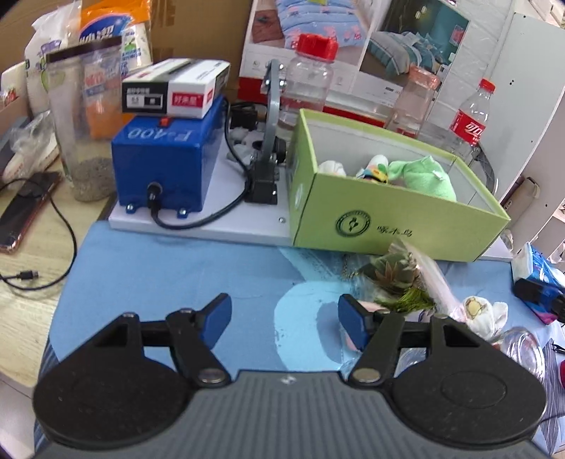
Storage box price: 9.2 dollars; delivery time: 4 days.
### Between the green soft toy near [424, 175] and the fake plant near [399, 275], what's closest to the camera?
the fake plant

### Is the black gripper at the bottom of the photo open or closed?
open

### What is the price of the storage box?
9.2 dollars

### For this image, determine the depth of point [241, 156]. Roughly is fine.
14 inches

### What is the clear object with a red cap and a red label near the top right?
a plastic bottle

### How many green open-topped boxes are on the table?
one

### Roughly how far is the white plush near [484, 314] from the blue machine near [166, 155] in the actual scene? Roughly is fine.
14 inches

